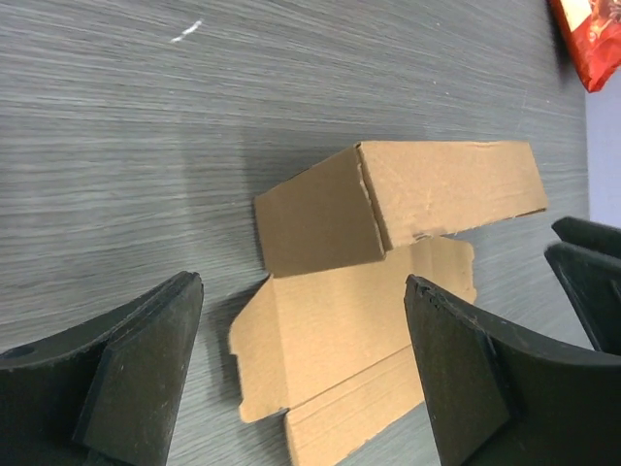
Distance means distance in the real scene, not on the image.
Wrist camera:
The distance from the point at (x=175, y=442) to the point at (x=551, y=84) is 620 millimeters.
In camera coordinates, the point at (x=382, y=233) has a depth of 161 millimeters.
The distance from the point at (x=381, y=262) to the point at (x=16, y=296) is 232 millimeters.
